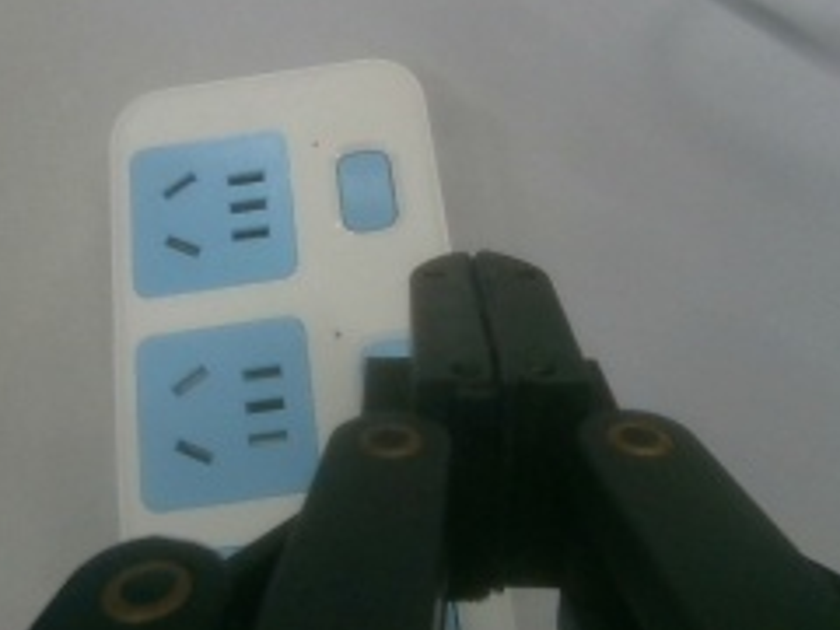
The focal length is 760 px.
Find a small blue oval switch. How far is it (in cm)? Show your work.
Pixel: (365, 183)
Edge pixels: (360, 151), (371, 228)
Apparent size = sqrt((371 - 360)^2 + (228 - 151)^2) = 78 px
Physical size: about 1.7 cm
Depth = focal length * physical size / apparent size = 760 * 1.7 / 78 = 16.6 cm
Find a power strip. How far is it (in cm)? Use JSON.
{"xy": [278, 222], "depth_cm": 15.8}
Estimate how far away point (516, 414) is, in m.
0.080
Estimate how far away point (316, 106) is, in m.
0.167
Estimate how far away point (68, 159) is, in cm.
19.6
